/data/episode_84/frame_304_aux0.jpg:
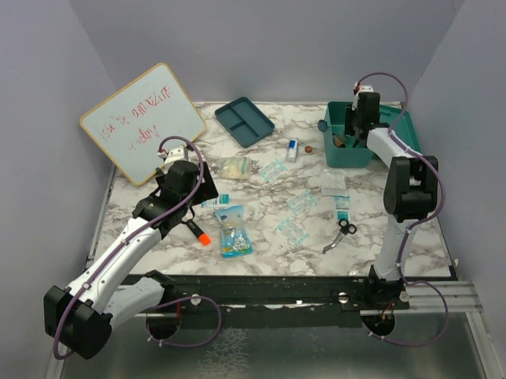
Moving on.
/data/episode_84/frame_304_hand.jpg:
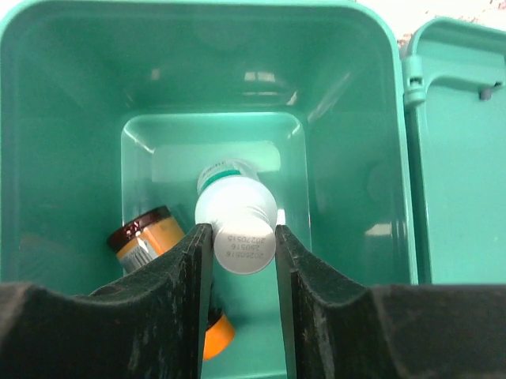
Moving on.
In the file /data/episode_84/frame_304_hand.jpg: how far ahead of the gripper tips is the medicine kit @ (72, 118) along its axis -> 5.2 cm
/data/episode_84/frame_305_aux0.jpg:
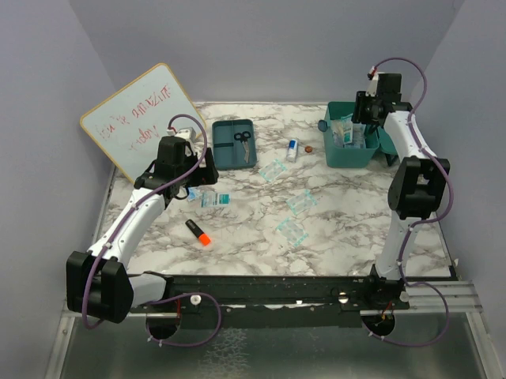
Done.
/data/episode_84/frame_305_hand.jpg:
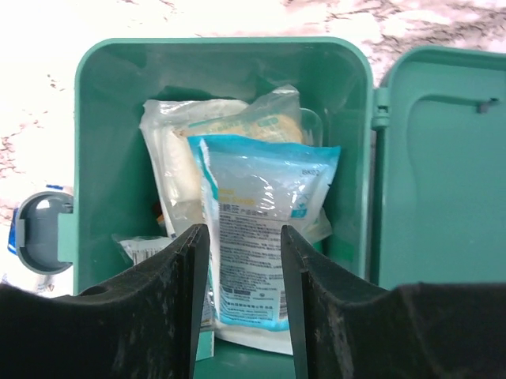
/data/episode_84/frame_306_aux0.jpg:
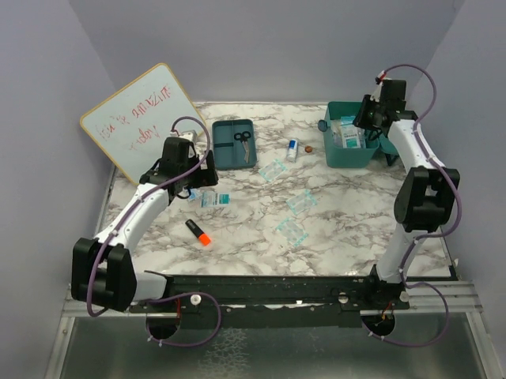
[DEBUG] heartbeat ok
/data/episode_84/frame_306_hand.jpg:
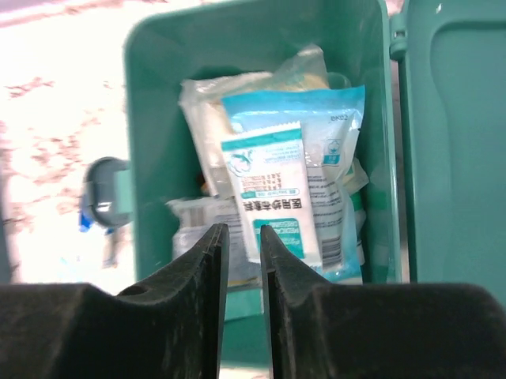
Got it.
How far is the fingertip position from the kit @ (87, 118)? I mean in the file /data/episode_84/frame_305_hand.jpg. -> 11.0 cm
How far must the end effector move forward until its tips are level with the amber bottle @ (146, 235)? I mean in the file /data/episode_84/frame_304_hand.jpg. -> 1.9 cm
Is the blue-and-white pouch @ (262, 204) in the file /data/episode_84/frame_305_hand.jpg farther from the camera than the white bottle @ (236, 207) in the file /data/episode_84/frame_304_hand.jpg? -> Yep
